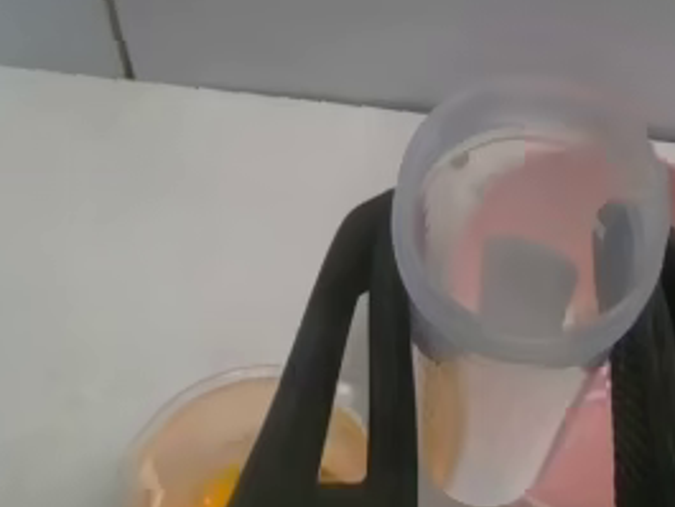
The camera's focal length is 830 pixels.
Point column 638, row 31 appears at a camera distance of 34.9 cm.
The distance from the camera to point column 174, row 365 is 34.9 cm.
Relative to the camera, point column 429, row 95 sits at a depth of 40.3 cm.
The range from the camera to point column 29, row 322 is 35.7 cm.
